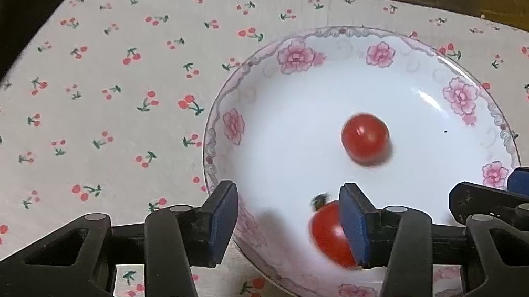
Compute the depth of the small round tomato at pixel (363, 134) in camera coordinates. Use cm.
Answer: 22 cm
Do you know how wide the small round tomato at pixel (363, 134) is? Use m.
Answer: 0.03 m
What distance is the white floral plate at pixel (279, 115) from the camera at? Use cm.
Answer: 25 cm
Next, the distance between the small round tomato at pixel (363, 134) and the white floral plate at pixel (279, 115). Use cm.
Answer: 6 cm
